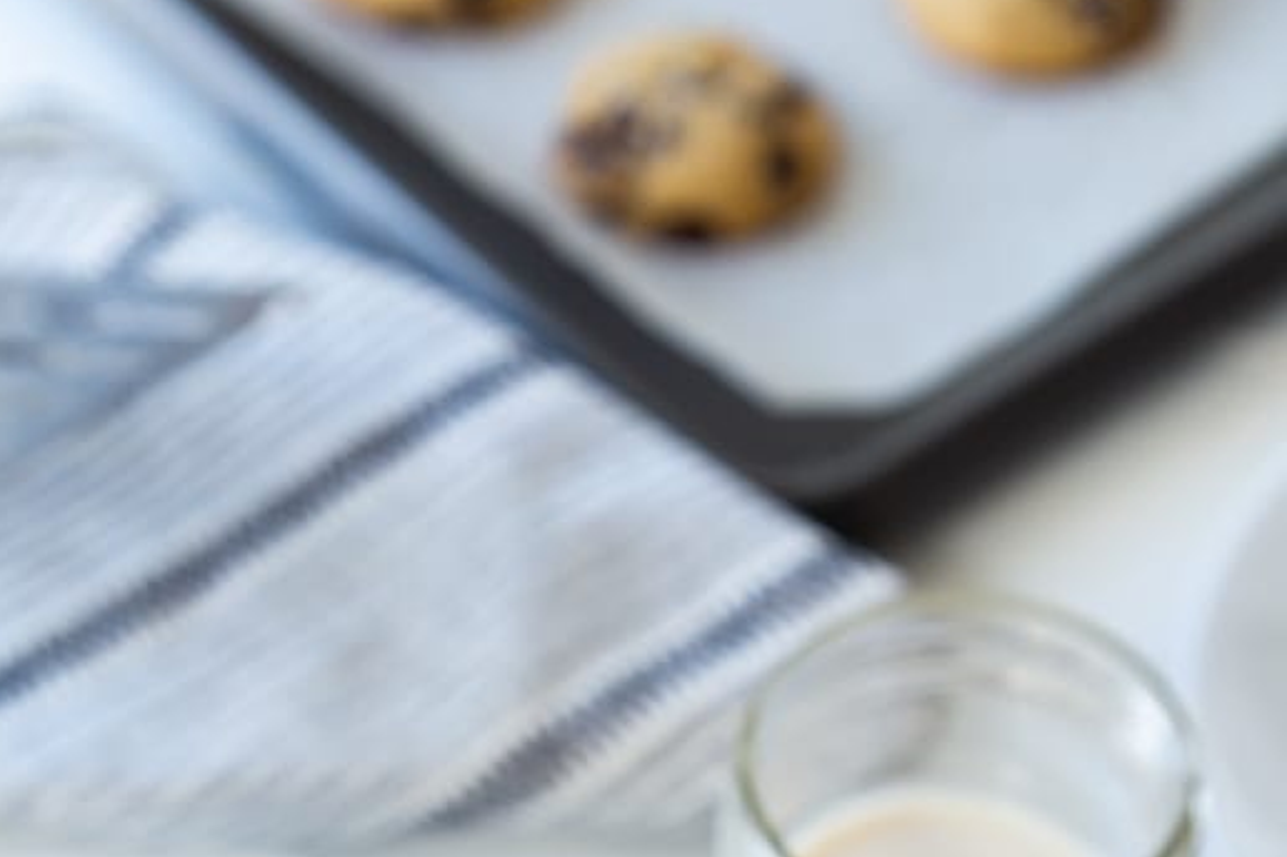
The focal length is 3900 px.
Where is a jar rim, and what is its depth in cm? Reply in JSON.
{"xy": [1053, 630], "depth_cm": 60.7}
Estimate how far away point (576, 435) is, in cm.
69.6
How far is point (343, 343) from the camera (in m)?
0.707
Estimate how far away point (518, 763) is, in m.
0.655
